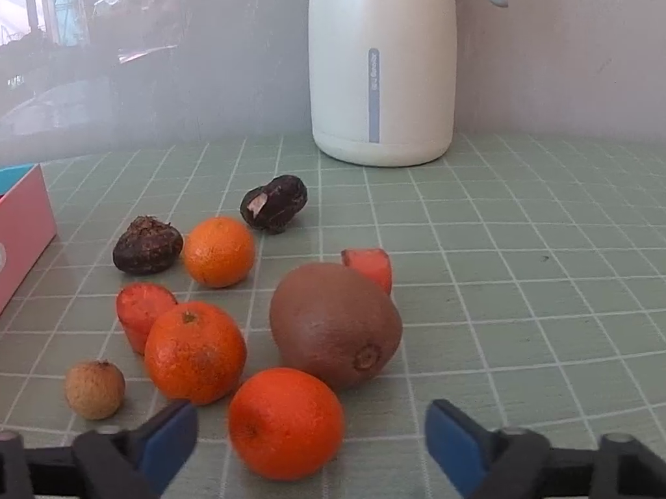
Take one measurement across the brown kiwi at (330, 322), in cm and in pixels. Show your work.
Real size ~ 5.3 cm
Opposite edges: (273, 294), (393, 354)
Size in pixels = sqrt((393 - 273)**2 + (354 - 294)**2) = 134 px
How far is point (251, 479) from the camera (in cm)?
16.0
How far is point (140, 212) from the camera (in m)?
0.336
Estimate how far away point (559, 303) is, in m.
0.231
